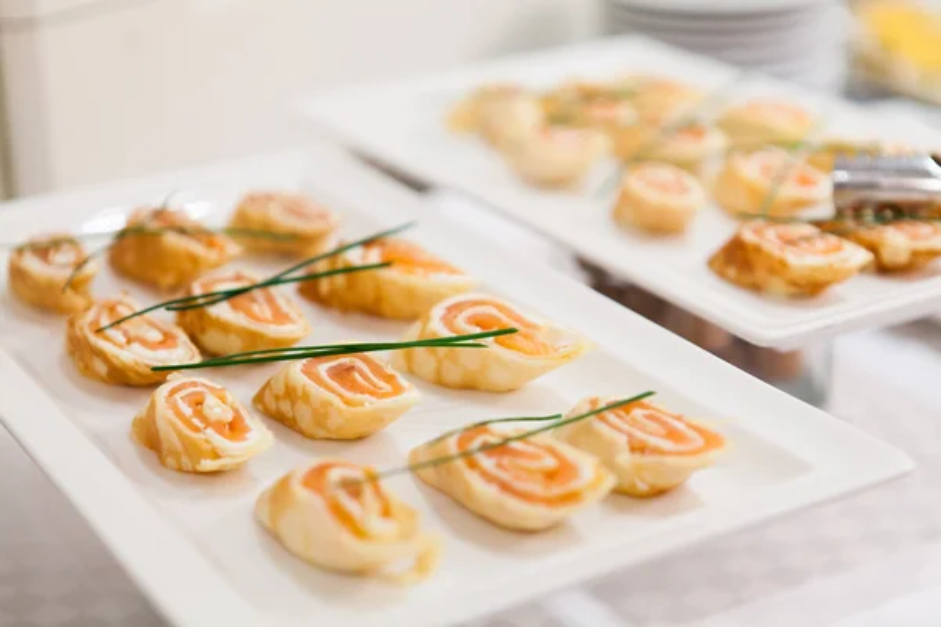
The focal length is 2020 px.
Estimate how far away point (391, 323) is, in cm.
68.7
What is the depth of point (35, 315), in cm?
68.8
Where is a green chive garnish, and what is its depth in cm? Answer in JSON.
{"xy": [336, 350], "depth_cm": 61.4}
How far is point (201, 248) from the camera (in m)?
0.718
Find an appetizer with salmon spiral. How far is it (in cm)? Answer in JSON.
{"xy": [513, 475], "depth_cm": 55.7}
